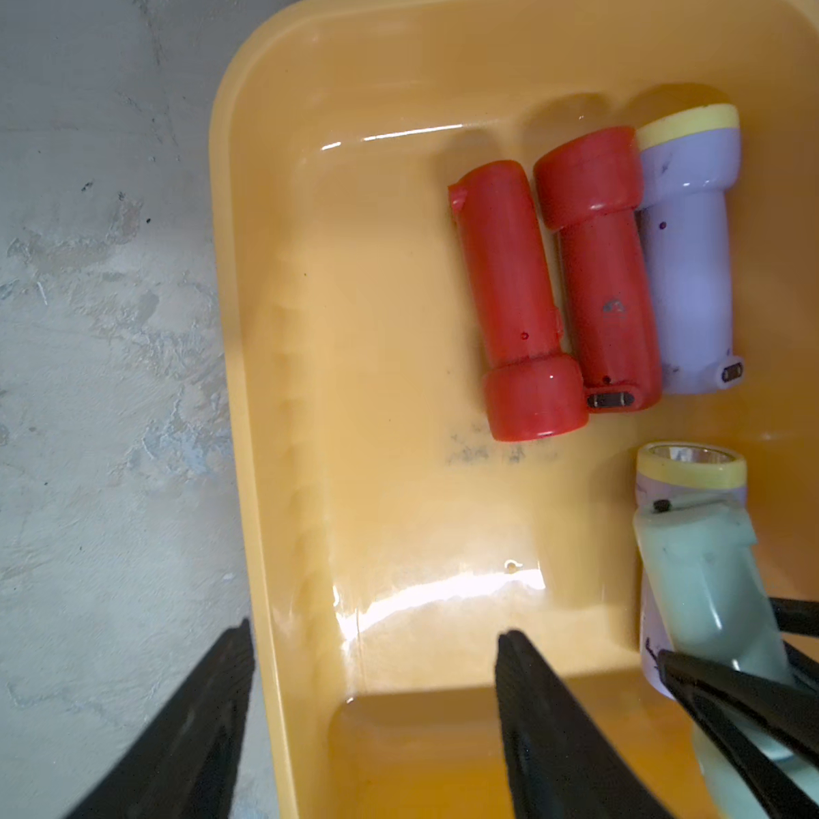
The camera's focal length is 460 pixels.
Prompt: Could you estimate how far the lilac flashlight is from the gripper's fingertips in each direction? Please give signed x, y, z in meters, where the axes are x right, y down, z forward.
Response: (0.136, -0.155, 0.106)

